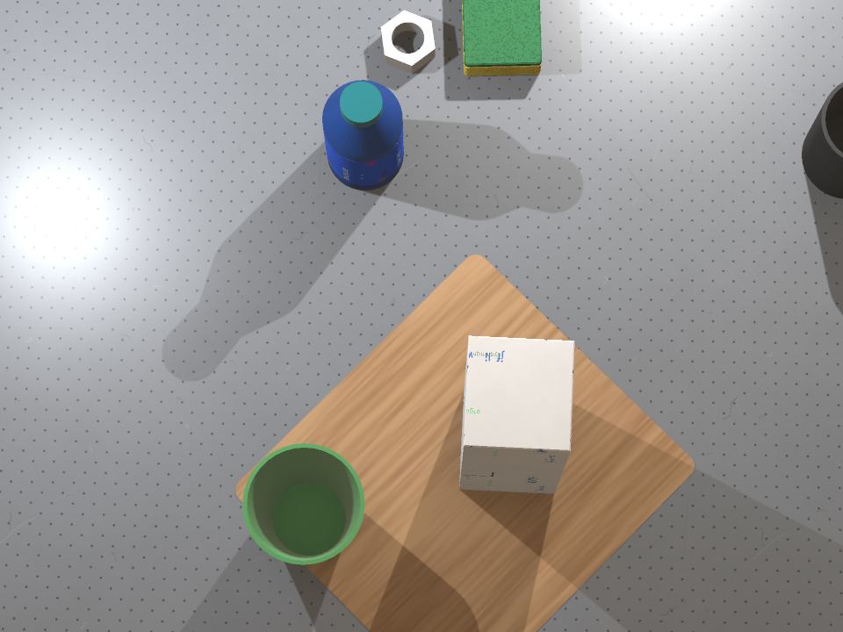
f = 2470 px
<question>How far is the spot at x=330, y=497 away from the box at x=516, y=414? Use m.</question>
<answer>Around 0.24 metres.</answer>
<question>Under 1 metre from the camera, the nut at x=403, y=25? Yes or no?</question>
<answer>No</answer>
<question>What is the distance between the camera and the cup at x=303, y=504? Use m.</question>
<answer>The depth is 1.80 metres.</answer>
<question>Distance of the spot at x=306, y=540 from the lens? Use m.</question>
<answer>About 1.80 metres from the camera.</answer>
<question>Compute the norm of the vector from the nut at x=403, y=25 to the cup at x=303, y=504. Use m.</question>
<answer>Roughly 0.37 metres.</answer>
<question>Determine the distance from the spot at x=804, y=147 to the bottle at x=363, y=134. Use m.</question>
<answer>approx 0.34 metres</answer>
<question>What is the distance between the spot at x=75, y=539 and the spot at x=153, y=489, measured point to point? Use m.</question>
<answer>That's roughly 0.07 metres.</answer>
